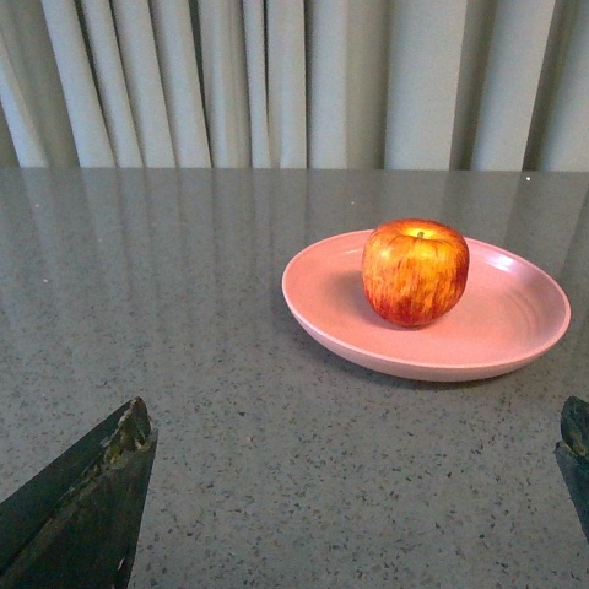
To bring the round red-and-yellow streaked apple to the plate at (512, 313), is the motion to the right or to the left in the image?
Right
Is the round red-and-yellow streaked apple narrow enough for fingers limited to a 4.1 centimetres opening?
No
